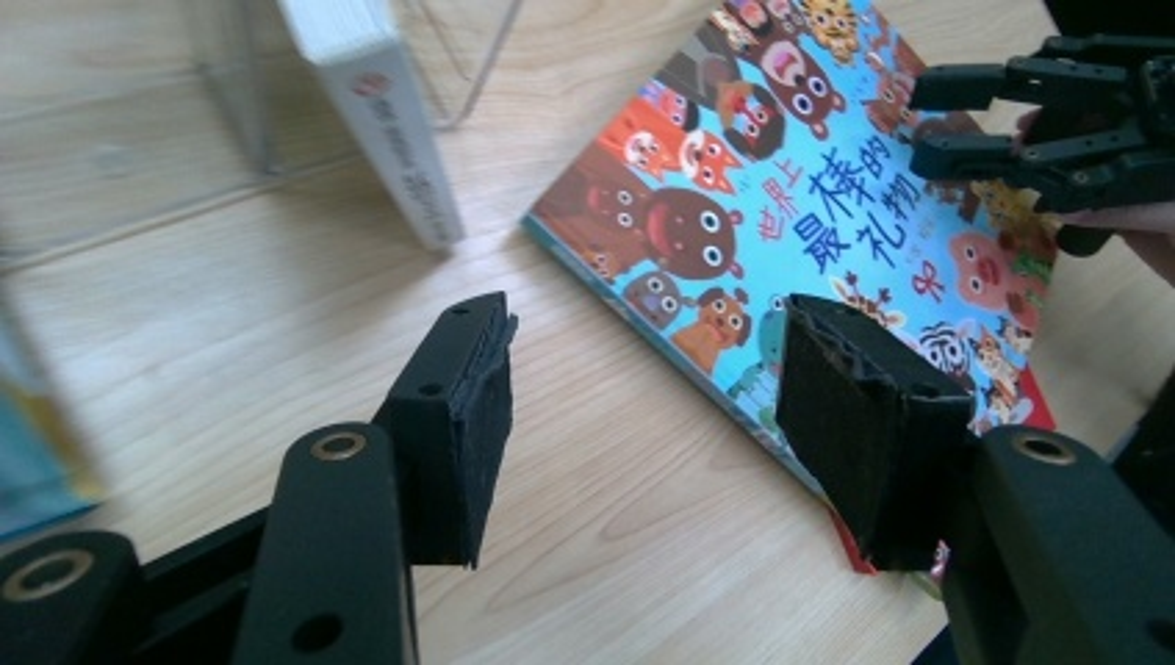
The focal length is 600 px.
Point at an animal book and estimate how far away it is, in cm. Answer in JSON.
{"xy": [741, 198], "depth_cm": 27.2}
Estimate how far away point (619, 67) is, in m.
0.289
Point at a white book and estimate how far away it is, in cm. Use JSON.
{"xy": [353, 48], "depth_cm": 10.0}
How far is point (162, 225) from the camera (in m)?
0.194
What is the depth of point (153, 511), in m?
0.176
